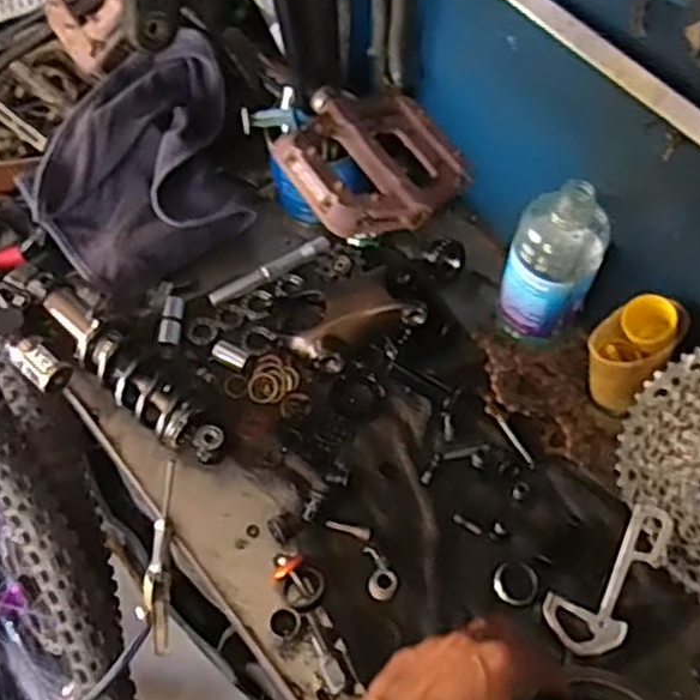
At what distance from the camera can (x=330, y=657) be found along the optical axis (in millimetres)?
560

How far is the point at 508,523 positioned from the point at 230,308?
320 millimetres

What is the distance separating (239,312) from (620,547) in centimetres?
39.0

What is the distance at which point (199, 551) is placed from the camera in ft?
2.013

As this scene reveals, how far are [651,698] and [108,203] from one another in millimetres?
633

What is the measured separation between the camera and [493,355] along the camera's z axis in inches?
28.37

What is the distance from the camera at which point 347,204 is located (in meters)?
0.461

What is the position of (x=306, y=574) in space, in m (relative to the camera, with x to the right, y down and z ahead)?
(-0.033, 0.172, 0.597)

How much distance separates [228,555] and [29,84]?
0.497 meters

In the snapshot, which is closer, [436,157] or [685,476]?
[436,157]

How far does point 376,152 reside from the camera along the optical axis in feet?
1.605

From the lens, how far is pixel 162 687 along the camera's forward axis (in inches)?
50.22

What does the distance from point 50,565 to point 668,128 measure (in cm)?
72.3

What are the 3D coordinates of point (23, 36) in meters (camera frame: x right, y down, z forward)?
(-0.333, -0.319, 0.809)

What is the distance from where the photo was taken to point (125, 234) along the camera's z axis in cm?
73.0

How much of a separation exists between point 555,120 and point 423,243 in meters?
0.181

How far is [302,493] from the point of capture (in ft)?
2.085

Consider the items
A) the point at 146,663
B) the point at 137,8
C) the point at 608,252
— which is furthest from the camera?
the point at 146,663

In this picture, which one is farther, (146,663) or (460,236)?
(146,663)

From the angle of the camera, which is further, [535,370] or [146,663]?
[146,663]

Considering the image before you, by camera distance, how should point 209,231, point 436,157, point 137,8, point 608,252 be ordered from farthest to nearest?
point 209,231, point 608,252, point 436,157, point 137,8

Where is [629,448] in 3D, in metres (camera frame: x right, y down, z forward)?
(0.229, 0.081, 0.642)

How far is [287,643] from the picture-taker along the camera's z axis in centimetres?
57.1
